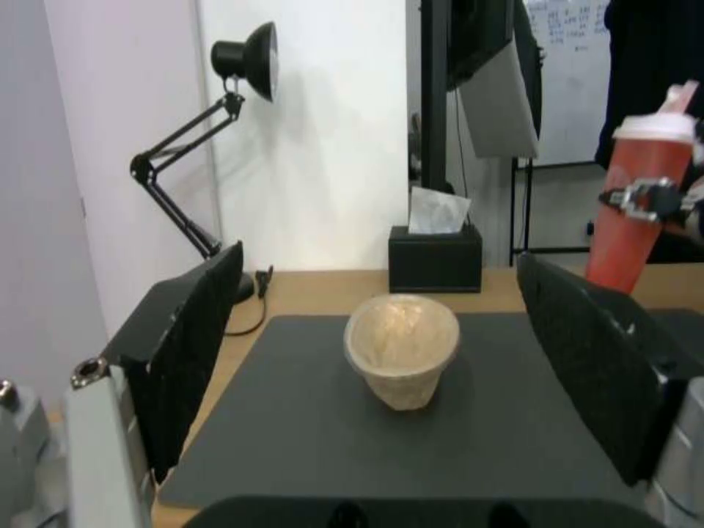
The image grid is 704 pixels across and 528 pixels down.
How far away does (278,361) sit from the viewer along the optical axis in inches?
22.85

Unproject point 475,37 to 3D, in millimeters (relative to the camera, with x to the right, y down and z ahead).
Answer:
(303, -415, 861)

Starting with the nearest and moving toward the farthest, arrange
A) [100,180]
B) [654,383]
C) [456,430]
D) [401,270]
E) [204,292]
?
[654,383]
[204,292]
[456,430]
[401,270]
[100,180]

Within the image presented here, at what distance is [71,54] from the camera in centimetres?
93.6

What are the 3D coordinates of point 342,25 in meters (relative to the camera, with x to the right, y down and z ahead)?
(-0.020, -0.438, 0.866)

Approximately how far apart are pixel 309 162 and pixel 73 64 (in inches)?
25.81

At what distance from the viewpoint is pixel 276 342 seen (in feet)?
2.08

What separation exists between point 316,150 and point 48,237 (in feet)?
2.32

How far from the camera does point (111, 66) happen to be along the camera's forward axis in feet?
3.06

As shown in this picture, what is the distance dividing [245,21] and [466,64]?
578 mm

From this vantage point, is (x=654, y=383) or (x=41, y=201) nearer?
(x=654, y=383)

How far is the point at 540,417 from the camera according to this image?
431 mm

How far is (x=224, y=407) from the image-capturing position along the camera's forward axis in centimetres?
48.8

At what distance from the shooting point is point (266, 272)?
0.91 m

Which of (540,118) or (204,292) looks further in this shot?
(540,118)

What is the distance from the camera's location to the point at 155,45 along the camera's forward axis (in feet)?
3.00

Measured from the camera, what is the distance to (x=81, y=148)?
98.5 cm

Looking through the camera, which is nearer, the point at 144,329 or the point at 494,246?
the point at 144,329

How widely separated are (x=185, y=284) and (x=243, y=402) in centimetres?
42.4

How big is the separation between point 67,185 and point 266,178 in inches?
21.41

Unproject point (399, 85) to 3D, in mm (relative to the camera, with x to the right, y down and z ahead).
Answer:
(119, -329, 869)

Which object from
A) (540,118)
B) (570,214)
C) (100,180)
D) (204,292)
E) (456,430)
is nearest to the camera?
(204,292)

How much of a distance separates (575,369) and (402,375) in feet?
0.99
